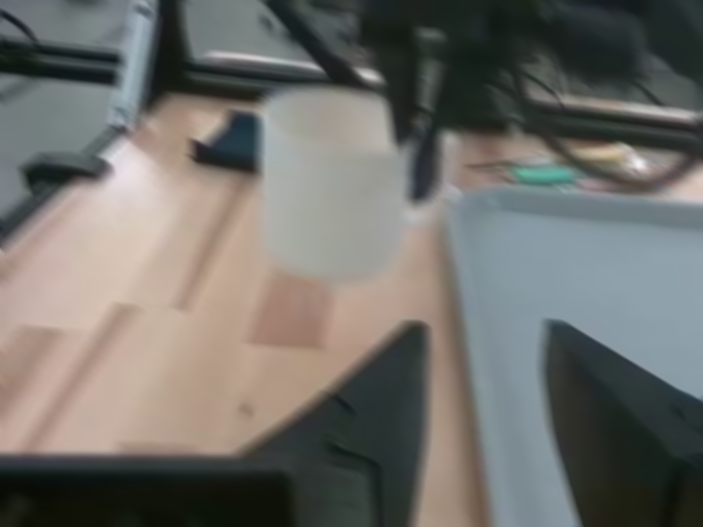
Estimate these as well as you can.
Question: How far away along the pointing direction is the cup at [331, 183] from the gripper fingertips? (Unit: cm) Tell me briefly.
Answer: Estimated 17.8cm.

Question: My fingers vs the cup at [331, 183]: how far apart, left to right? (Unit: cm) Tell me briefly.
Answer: Best guess: 6.2cm left.

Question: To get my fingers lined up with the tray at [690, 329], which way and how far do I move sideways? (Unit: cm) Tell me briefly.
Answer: About 17.8cm right.

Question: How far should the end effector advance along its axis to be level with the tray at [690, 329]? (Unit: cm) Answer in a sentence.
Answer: It's 26.7cm.

